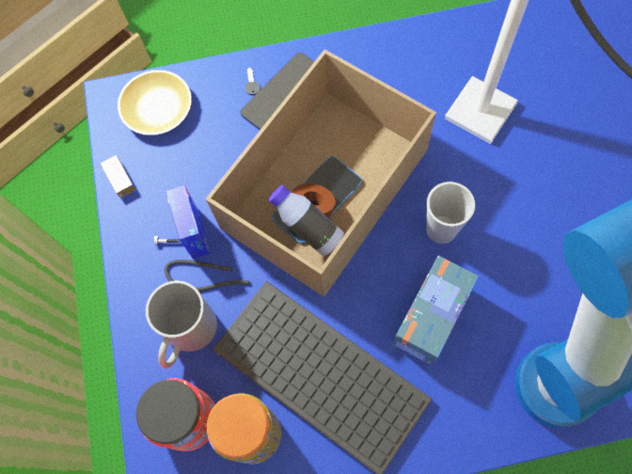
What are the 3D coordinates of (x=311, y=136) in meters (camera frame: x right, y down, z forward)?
(-0.007, -0.166, 1.137)

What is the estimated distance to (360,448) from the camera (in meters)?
0.953

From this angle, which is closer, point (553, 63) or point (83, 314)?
point (553, 63)

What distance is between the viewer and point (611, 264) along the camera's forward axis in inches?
22.67

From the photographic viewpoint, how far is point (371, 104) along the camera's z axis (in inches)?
43.32

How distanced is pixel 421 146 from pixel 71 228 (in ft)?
4.004

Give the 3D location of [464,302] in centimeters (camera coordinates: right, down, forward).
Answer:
(20.8, 9.2, 96.2)

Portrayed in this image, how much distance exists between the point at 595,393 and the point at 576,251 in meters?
0.259

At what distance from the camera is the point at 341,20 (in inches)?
83.88

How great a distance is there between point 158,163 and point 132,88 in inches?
5.60

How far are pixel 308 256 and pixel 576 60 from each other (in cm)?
57.4

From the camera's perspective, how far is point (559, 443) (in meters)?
0.959

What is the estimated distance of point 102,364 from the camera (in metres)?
1.798

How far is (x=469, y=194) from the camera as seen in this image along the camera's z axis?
980 mm

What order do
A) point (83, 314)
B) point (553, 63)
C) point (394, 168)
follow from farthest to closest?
point (83, 314) > point (553, 63) > point (394, 168)

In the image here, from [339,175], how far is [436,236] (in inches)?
7.40

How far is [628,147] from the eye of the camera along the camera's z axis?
1109 millimetres

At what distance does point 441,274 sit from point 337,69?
0.360 metres

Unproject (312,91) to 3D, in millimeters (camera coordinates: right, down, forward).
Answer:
(-5, -232, 1097)

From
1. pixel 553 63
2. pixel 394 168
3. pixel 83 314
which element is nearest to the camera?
pixel 394 168

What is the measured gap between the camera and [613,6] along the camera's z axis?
1202 millimetres
